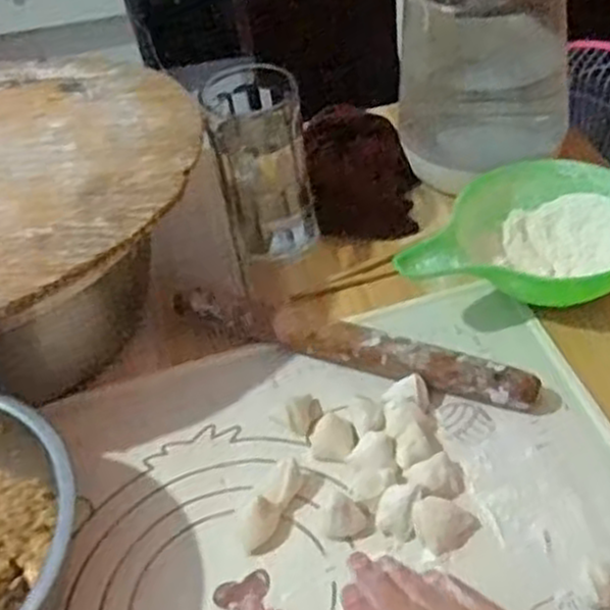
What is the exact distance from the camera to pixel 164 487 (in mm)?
540

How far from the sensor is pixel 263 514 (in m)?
0.495

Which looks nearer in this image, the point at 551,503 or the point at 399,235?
the point at 551,503

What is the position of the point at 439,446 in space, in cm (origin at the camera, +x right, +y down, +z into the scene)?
(8.8, 9.3, 52.6)

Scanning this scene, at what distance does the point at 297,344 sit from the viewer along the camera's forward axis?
0.600 metres

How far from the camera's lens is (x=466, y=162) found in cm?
75.0

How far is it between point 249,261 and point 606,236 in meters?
0.289

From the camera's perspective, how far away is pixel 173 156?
1.954 ft

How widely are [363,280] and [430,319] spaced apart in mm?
71

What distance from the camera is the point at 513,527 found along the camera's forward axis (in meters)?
0.479

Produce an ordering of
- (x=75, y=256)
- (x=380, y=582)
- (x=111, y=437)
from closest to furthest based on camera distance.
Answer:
(x=380, y=582) → (x=75, y=256) → (x=111, y=437)

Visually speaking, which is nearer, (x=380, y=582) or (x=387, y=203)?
(x=380, y=582)

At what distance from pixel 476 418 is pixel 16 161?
0.380m

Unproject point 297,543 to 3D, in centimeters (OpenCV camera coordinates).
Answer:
(-0.4, 14.6, 49.4)

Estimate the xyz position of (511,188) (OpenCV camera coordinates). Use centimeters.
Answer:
(16.8, -9.5, 65.8)

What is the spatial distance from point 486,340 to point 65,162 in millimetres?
331

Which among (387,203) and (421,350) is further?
(387,203)

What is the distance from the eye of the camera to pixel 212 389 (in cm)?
59.6

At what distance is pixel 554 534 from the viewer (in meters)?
0.472

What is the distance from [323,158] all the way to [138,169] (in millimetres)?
209

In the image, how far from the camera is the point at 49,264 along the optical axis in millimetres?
515

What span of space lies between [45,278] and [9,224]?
6.5 centimetres

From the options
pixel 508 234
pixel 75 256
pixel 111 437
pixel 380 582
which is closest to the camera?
pixel 380 582
